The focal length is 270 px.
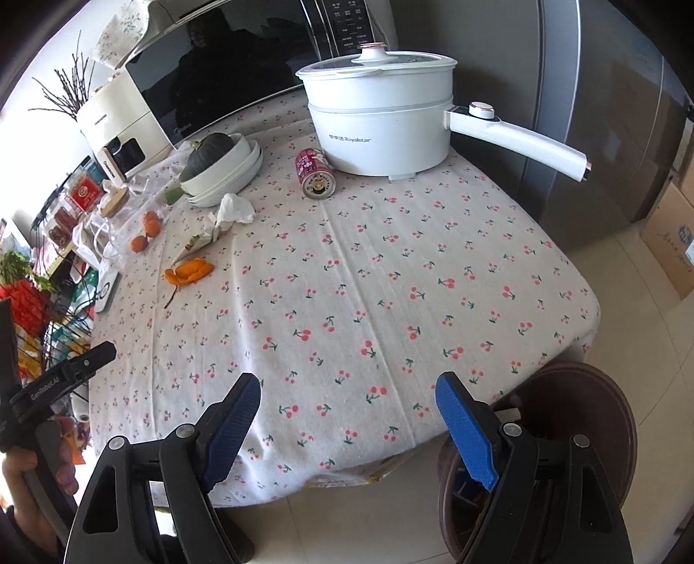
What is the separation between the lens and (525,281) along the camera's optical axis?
0.782 ft

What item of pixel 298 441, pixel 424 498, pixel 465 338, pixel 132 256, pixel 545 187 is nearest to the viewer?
pixel 298 441

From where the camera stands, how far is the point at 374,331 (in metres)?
0.242

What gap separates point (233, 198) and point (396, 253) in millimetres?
255

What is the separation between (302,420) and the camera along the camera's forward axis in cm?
21.1

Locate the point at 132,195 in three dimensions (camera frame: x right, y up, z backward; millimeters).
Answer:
(-517, 262, -441)

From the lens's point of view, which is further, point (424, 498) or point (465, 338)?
point (424, 498)

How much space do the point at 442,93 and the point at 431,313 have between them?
288mm

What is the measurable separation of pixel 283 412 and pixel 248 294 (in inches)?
5.66

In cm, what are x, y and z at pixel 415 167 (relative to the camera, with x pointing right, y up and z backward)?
(9.5, 19.7, -33.8)

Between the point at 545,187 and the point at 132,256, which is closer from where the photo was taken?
the point at 545,187

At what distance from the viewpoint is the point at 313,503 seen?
1.406 ft

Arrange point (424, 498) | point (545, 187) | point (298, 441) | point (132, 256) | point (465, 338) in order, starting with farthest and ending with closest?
1. point (132, 256)
2. point (424, 498)
3. point (545, 187)
4. point (465, 338)
5. point (298, 441)

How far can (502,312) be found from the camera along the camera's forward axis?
0.227 metres

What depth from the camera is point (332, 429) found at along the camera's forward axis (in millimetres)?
203

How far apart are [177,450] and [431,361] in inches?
7.93

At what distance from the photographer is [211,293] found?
1.068 ft

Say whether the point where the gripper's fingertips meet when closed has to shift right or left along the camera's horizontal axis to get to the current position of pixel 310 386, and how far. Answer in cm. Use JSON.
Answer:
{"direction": "left", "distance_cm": 3.5}

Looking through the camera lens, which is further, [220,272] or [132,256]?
[132,256]

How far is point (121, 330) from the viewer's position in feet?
1.101

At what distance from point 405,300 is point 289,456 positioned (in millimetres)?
179

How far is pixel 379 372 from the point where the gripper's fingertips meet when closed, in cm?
9.8

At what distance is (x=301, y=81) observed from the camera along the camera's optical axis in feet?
1.226

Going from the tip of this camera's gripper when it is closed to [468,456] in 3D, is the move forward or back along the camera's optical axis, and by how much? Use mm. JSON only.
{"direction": "back", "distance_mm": 54}

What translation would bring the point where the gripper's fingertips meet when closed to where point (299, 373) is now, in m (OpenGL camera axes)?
(-0.046, -0.026, -0.106)

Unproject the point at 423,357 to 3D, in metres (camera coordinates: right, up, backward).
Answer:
(0.065, -0.045, -0.222)

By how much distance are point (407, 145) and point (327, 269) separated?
20.2cm
